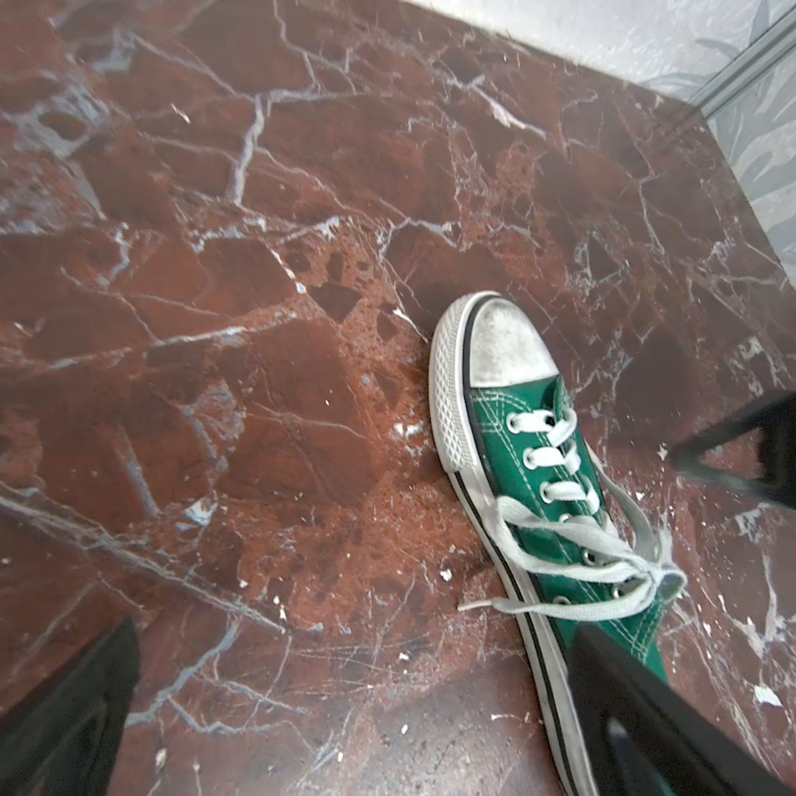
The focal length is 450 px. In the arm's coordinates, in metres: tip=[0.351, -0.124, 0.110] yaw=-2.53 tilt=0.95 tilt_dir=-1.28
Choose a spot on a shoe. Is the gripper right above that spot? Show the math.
Shoe: pixel (528, 479)
Where the gripper would land: (243, 634)
Gap right in the picture ~ 0.128 m
Gap up in the picture ~ 0.062 m
Picture right, in the arm's axes = (cos(yaw), sin(yaw)) = (cos(-2.53), sin(-2.53)) = (-0.819, -0.574)
Picture up, in the arm's axes = (-sin(yaw), cos(yaw)) = (0.574, -0.819)
Move = gap right * picture right + gap up * picture up = 0.128 * (-0.819, -0.574) + 0.062 * (0.574, -0.819) = (-0.069, -0.124) m
New position = tip + move = (0.351, -0.124) + (-0.069, -0.124) = (0.282, -0.248) m
Length of the move = sqrt((-0.069)**2 + (-0.124)**2) = 0.142 m
Lined up (within 0.02 m)? 0.142 >= 0.02, so no
